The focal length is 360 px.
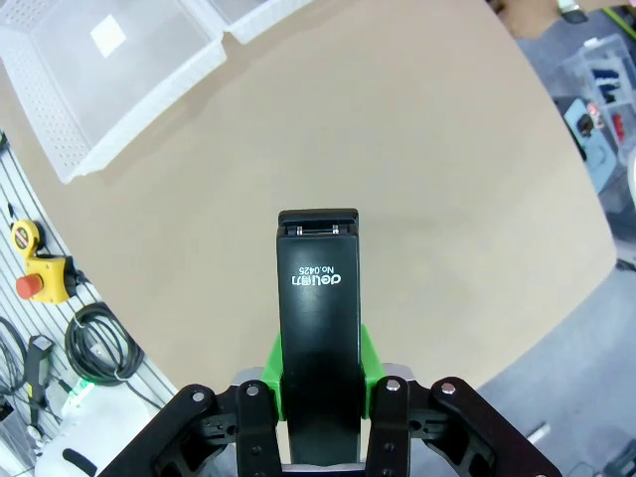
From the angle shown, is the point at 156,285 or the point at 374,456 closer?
the point at 374,456

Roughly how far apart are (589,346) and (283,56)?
1.92 meters

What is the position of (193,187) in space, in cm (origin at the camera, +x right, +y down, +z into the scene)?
(-13.5, -6.3, 37.1)

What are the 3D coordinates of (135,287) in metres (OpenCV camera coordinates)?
(-0.218, 0.050, 0.393)

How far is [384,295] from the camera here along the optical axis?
1.305 feet

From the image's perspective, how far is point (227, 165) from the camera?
36.7 centimetres

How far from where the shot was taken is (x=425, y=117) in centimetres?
36.0

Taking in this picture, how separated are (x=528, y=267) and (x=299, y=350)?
38.7 cm

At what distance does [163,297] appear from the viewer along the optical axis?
39.5 centimetres

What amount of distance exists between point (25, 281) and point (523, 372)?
1826 millimetres

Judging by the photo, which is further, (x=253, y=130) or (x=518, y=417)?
(x=518, y=417)

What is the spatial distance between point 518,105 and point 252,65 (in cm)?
30.4

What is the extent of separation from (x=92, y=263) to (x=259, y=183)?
23.4 cm

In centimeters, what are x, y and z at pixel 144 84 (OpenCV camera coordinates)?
(-19.5, -18.0, 34.5)

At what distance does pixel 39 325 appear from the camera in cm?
54.1

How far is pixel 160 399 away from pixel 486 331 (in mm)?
539

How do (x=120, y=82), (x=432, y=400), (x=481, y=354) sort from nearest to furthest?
(x=432, y=400) → (x=120, y=82) → (x=481, y=354)

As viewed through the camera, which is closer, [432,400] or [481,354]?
[432,400]

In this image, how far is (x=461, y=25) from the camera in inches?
13.29

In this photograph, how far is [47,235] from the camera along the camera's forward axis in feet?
1.69

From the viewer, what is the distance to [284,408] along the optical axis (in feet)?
0.37

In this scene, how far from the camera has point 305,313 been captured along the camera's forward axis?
0.11m

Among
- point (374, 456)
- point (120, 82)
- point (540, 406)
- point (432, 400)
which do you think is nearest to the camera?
point (374, 456)
